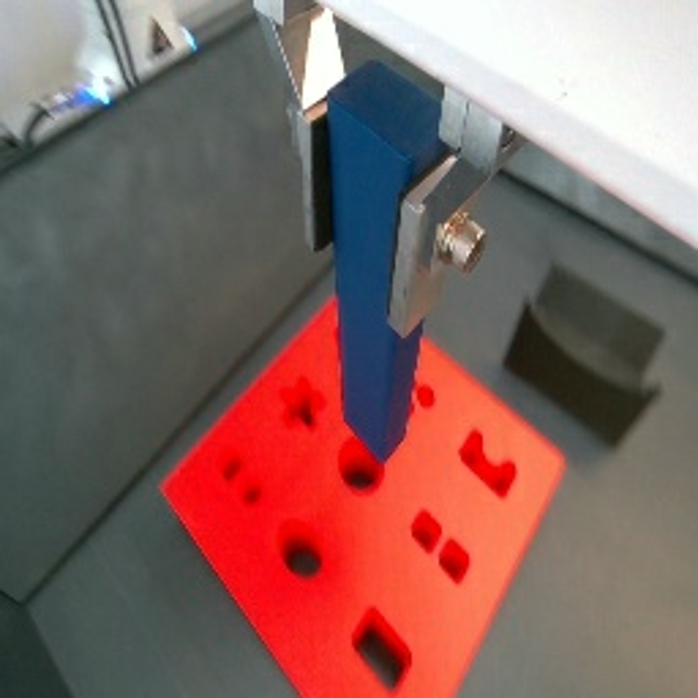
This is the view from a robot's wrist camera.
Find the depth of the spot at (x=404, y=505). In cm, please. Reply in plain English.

The distance from the camera to the spot at (x=404, y=505) is 32.6 centimetres.

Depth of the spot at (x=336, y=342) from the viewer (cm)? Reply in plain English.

The spot at (x=336, y=342) has a depth from the camera of 39.9 centimetres.

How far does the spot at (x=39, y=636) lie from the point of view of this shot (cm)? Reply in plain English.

The camera is separated from the spot at (x=39, y=636) by 32.8 centimetres.

